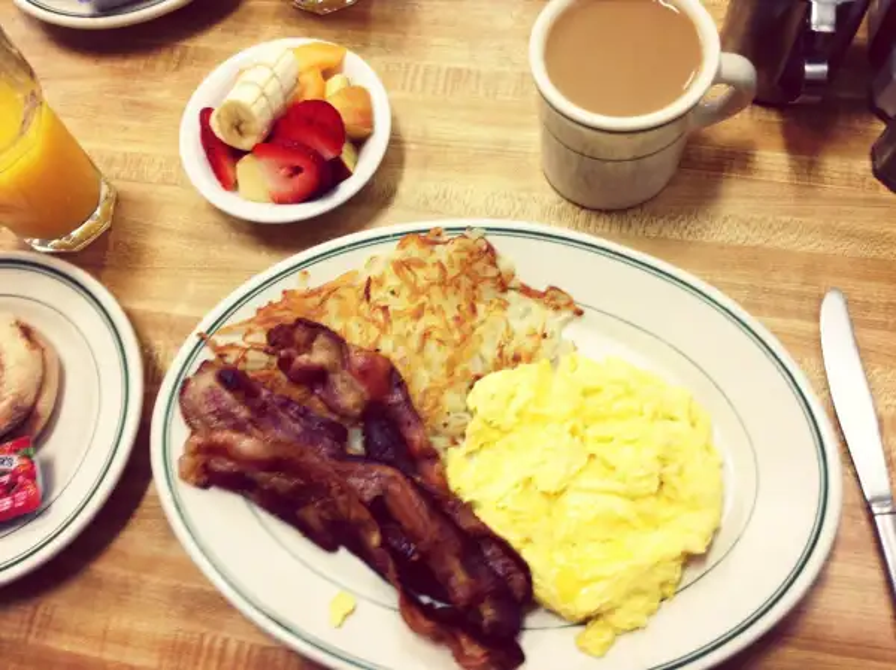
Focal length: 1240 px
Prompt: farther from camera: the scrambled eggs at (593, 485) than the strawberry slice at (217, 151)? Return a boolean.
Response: False

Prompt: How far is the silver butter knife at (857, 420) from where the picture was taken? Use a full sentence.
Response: The depth of the silver butter knife at (857, 420) is 55.3 cm.

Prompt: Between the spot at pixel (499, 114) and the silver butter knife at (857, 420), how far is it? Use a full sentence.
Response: The Euclidean distance from the silver butter knife at (857, 420) to the spot at pixel (499, 114) measures 24.0 cm.

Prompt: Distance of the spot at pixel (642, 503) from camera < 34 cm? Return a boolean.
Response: False

